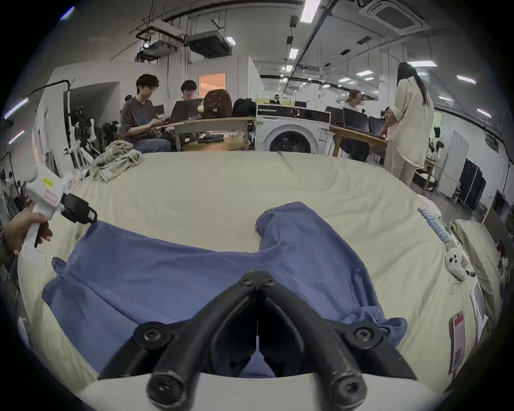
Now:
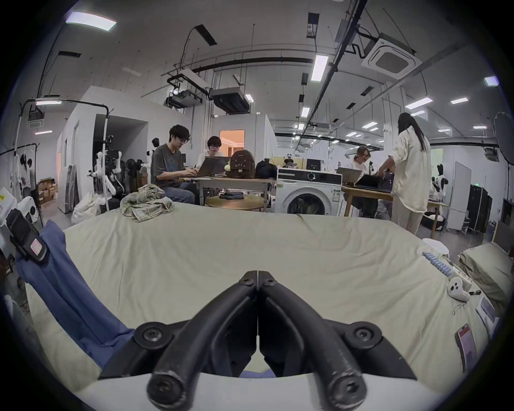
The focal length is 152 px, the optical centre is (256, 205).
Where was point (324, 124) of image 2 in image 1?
[314, 67]
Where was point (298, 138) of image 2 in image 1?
[286, 80]
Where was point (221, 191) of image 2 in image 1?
[200, 136]
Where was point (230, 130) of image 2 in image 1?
[210, 75]
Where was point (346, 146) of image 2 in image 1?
[337, 91]
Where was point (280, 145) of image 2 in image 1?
[267, 88]
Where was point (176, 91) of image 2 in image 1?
[147, 45]
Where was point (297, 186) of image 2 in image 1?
[279, 122]
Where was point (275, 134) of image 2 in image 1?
[261, 76]
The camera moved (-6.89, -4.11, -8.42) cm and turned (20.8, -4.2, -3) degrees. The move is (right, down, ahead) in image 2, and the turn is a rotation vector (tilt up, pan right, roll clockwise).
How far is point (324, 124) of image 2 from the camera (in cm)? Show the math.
Match in image 1: (314, 67)
Lens distortion: too large to triangulate
Depth by eye: about 676.5 cm
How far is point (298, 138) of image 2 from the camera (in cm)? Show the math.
Match in image 1: (286, 80)
Lens distortion: too large to triangulate
Depth by eye: about 711.0 cm
